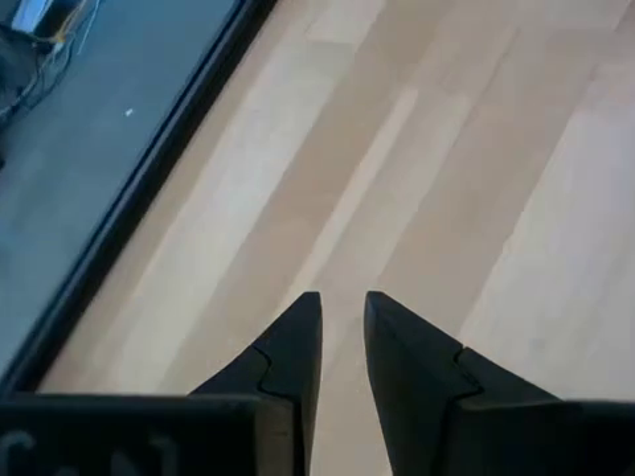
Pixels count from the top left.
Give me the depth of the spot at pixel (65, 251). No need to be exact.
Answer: ~175cm
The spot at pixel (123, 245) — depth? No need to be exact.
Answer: ~32cm
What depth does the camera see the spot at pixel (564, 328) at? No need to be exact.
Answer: ~19cm
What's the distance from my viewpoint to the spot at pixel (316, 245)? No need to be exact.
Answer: ~26cm
